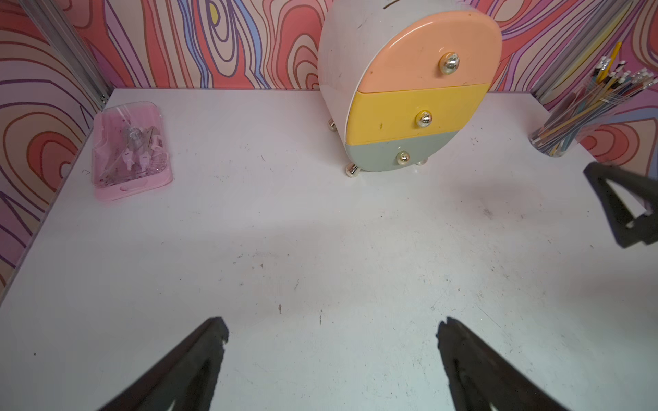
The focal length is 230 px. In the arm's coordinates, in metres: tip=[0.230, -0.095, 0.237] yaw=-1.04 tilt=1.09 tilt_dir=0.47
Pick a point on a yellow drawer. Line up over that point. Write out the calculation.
Yellow drawer: pixel (382, 113)
Going straight down, the gripper lands at: (307, 362)
Error right in the picture ≈ 0.079 m
Error up in the picture ≈ 0.254 m
Picture right, in the arm's axes = (cos(yaw), sin(yaw)) = (cos(-1.04), sin(-1.04)) = (0.506, -0.862)
Picture up, in the arm's axes = (-sin(yaw), cos(yaw)) = (0.862, 0.506)
Move = error right × picture right + error up × picture up = 0.079 × (0.506, -0.862) + 0.254 × (0.862, 0.506) = (0.259, 0.060) m
Goal = tip + move = (0.230, -0.095) + (0.259, 0.060) = (0.489, -0.035) m
Distance to move = √(0.259² + 0.060²) = 0.266 m
Lined up before moving (within 0.02 m)? 0.266 ≥ 0.02, so no
